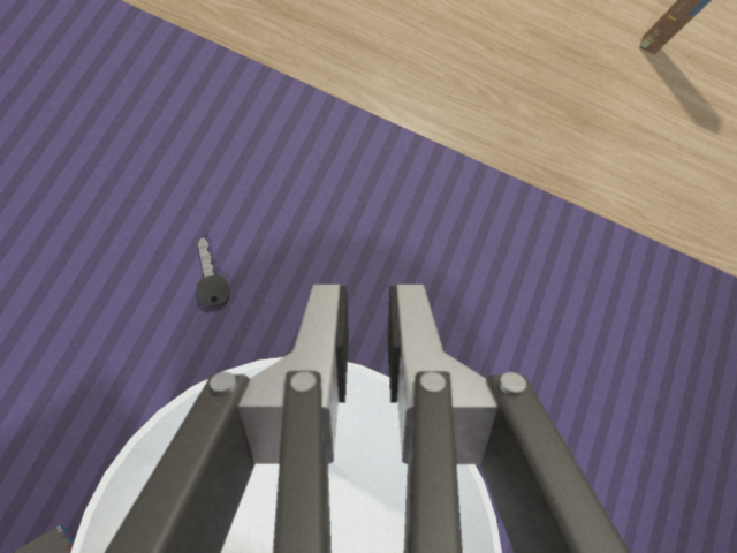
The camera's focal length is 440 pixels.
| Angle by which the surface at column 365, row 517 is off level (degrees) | 6 |
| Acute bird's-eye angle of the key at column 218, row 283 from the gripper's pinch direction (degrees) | 75 |
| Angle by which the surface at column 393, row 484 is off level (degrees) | 38 |
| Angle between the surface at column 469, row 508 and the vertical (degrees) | 20 |
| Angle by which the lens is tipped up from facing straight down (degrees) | 14 |
